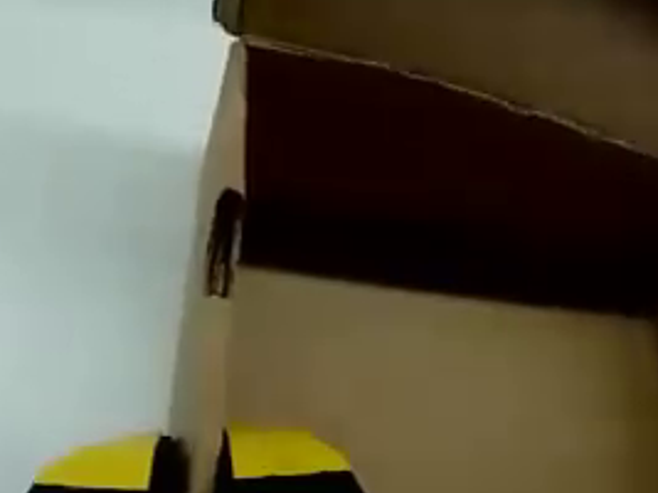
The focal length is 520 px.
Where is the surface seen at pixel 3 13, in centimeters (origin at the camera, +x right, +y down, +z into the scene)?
(-19.7, -14.8, 25.7)

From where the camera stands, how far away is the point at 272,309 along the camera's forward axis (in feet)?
0.655

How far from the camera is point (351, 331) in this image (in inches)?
8.02

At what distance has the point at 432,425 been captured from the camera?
191 millimetres

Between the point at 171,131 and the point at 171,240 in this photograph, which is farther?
the point at 171,131

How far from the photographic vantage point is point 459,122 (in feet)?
0.608

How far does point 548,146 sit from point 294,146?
0.342ft

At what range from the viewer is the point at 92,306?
0.593ft

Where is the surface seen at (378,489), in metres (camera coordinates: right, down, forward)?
(0.022, 0.084, 0.171)

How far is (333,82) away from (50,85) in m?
0.165

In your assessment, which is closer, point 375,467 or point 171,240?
point 375,467

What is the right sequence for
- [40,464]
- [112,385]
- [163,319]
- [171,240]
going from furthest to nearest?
1. [171,240]
2. [163,319]
3. [112,385]
4. [40,464]

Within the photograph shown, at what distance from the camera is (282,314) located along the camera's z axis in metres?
0.199

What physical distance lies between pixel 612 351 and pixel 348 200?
173mm

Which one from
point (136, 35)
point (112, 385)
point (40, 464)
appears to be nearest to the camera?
point (40, 464)

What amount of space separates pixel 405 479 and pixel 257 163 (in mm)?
130

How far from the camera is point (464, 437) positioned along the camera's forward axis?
0.633ft

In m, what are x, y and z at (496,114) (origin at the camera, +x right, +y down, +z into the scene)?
(0.064, -0.046, 0.184)

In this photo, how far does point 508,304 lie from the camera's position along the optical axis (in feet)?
0.787

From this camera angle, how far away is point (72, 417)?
0.156 metres

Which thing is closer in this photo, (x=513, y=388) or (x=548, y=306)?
(x=513, y=388)

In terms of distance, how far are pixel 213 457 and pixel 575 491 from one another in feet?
0.617

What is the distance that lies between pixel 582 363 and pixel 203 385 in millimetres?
212
